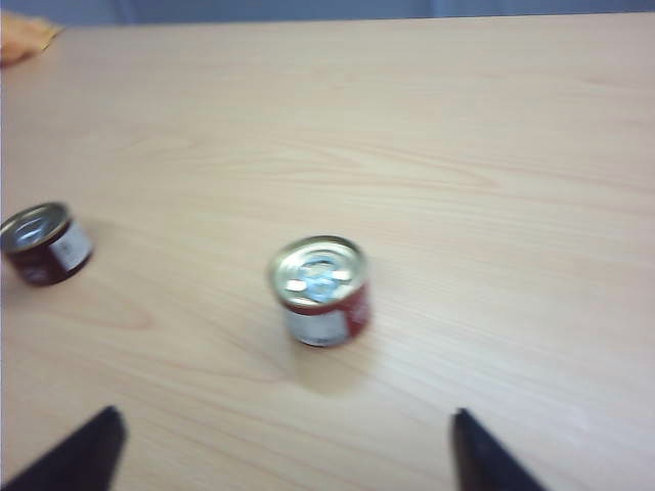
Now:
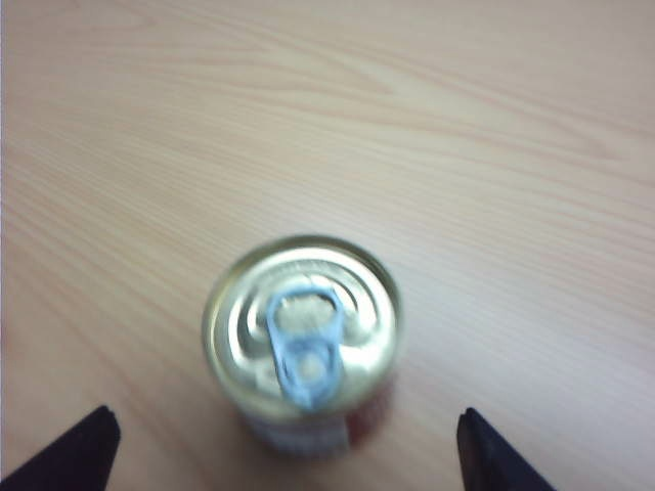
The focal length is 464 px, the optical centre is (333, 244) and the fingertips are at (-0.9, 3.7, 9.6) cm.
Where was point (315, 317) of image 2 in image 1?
[322, 270]
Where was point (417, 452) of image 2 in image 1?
[385, 338]
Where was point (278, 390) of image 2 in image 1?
[306, 296]
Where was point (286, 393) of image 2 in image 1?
[310, 296]
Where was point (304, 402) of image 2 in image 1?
[319, 299]
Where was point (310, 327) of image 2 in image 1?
[320, 274]
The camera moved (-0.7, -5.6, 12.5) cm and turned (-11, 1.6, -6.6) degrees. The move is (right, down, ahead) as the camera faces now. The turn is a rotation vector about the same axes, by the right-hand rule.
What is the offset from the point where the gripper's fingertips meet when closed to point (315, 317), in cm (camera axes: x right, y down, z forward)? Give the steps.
In image 1: (322, 270)
Lens distortion: small
Corrected for the turn = (322, 270) rotated by (11, -1.6, 6.6) degrees = (311, 178)
Disparity in y = 178 − 317 = -139 px
Pixels from centre = 178 − 244 = -66 px
Depth = (focal length × move down − pixels from centre × move ahead) / disparity = (464 × (-5.6) − (-66) × 12.5) / (-139) = (-2598.4 − (-825)) / (-139) = -1773.4 / (-139) = 12.8 cm
Right of the camera = (x − centre x) × depth / focal length = (315 − 333) × 12.8 / 464 = -0.5 cm
Down from the camera = (y − centre y) × depth / focal length = (317 − 244) × 12.8 / 464 = 2.0 cm
Offset = (right, down, depth) − fingertips = (-0.5, 2.0, 12.8) − (-0.9, 3.7, 9.6) = (0.4, -1.7, 3.2) cm
Would closing now pinch that exact spot? no
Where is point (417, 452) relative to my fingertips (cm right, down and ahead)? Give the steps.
In image 1: (385, 338)
Lens distortion: small
Corrected for the turn = (385, 338) rotated by (11, -1.6, 6.6) degrees = (365, 252)
Disparity in y = 252 − 452 = -200 px
Pixels from centre = 252 − 244 = 8 px
Depth = (focal length × move down − pixels from centre × move ahead) / disparity = (464 × (-5.6) − 8 × 12.5) / (-200) = (-2598.4 − 100) / (-200) = -2698.4 / (-200) = 13.5 cm
Right of the camera = (x − centre x) × depth / focal length = (417 − 333) × 13.5 / 464 = 2.4 cm
Down from the camera = (y − centre y) × depth / focal length = (452 − 244) × 13.5 / 464 = 6.1 cm
Offset = (right, down, depth) − fingertips = (2.4, 6.1, 13.5) − (-0.9, 3.7, 9.6) = (3.3, 2.4, 3.9) cm
Would closing now pinch that exact spot? no
